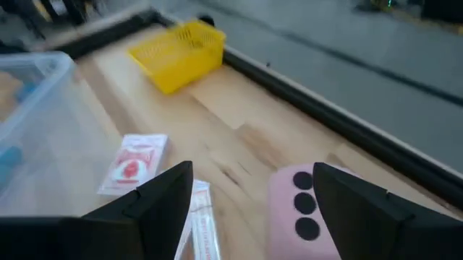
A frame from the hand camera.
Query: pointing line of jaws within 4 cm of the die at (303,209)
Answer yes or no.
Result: No
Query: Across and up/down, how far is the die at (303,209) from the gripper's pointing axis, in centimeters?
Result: Move 4.3 cm to the right and 6.2 cm down.
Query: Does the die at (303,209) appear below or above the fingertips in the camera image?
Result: The die at (303,209) appears below the fingertips in the camera image.
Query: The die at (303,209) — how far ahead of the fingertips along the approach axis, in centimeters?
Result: 4.9 cm in the pointing direction.
